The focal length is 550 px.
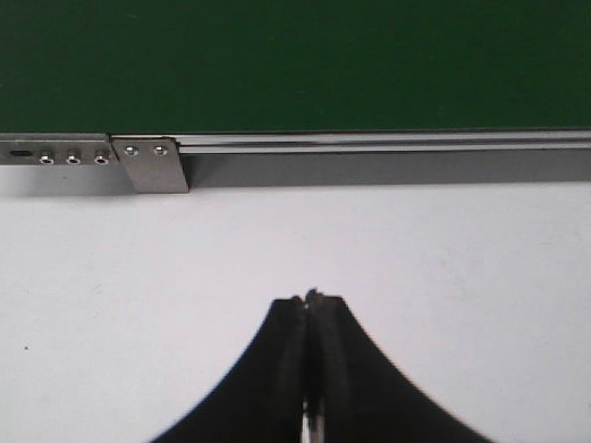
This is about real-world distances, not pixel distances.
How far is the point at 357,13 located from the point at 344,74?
4.6 centimetres

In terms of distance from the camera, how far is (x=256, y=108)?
0.308m

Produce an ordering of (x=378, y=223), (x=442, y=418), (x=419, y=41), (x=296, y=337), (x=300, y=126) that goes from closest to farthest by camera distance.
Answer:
1. (x=442, y=418)
2. (x=296, y=337)
3. (x=300, y=126)
4. (x=419, y=41)
5. (x=378, y=223)

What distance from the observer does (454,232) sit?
360mm

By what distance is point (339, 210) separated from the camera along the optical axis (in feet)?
1.191

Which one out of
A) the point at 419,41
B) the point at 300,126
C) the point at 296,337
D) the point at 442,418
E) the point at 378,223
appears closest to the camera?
the point at 442,418

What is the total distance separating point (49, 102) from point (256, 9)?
0.130 m

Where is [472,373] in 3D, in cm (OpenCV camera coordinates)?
(10.4, 8.9, 32.8)

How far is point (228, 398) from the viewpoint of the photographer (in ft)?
0.259

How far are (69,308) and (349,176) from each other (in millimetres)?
192

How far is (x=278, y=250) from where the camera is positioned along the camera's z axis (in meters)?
0.351

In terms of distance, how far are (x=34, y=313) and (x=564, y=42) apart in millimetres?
353

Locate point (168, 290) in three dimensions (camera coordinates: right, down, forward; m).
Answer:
(-0.077, 0.042, 0.338)

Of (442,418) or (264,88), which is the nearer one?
(442,418)

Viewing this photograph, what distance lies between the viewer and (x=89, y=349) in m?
0.324

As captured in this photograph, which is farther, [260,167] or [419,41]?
[260,167]

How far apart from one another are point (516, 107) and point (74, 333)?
0.936 feet

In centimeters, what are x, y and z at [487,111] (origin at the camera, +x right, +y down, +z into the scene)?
(10.9, -6.2, 31.3)

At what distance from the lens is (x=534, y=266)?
1.160 ft

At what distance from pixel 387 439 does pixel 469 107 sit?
278 mm

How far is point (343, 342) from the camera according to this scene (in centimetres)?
9.8

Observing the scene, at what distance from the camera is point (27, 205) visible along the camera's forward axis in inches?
13.93

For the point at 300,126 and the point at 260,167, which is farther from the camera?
the point at 260,167
